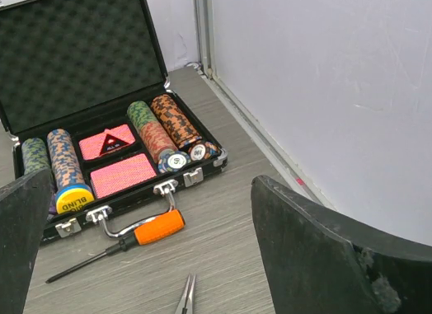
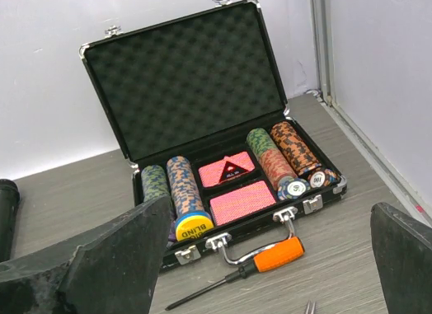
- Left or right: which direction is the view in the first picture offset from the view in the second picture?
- right
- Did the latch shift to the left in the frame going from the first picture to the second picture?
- no
